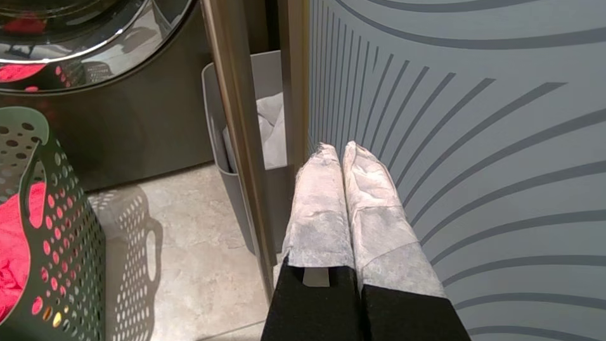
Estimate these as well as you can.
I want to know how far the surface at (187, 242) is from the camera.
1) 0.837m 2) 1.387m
1
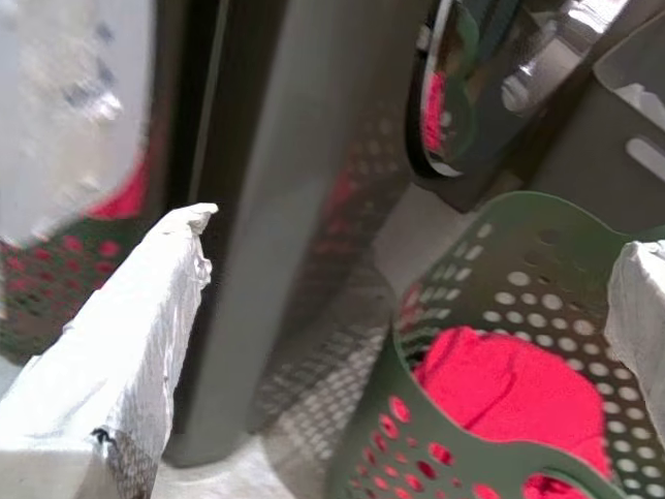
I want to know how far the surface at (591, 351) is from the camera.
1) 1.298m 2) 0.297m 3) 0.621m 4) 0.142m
3
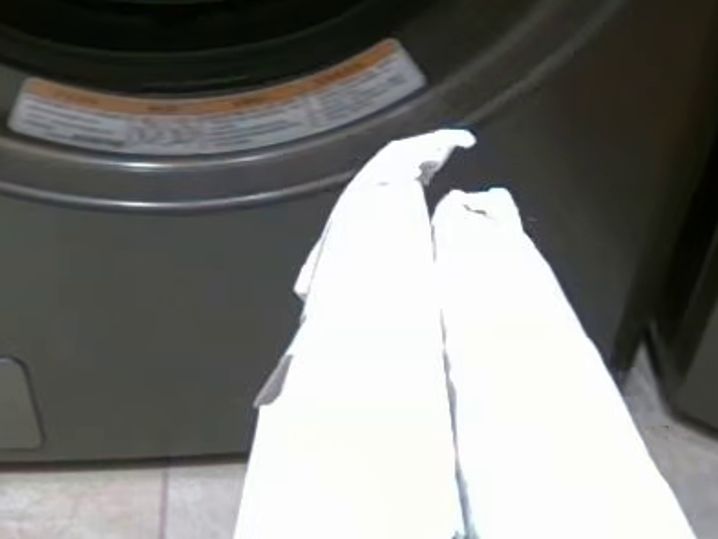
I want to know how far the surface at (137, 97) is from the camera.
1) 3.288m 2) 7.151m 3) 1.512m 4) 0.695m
4
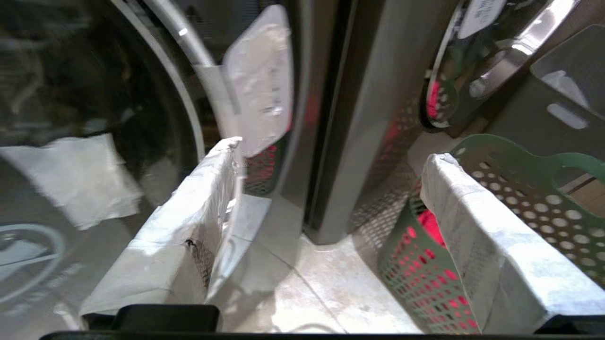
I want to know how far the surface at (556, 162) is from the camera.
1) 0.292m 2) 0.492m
2
